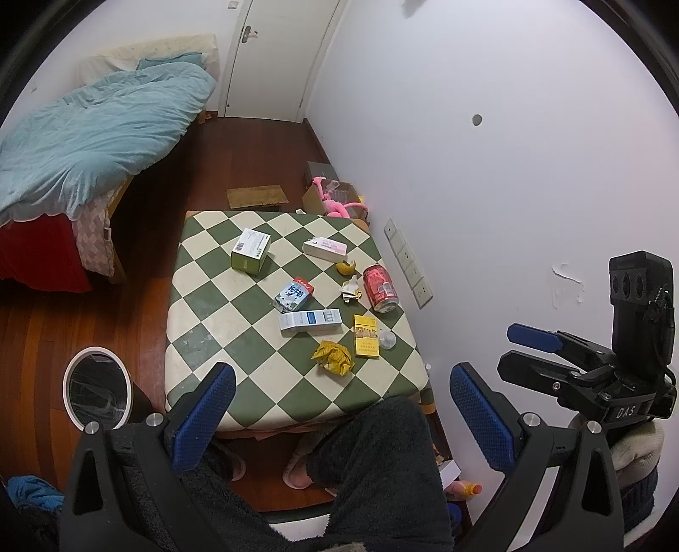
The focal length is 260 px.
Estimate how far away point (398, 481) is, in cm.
34.0
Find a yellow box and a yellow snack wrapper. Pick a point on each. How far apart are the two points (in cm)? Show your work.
Yellow box: pixel (364, 325), depth ≈ 59.9 cm
Yellow snack wrapper: pixel (331, 355), depth ≈ 48.3 cm
Difference in the image plane ≈ 8.4 cm
Depth difference = 59.9 - 48.3 = 11.6 cm
Straight-line distance = √(difference in the image plane² + depth difference²) = √(8.4² + 11.6²) = 14.3 cm
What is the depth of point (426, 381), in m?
0.58
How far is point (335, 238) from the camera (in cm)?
76.2
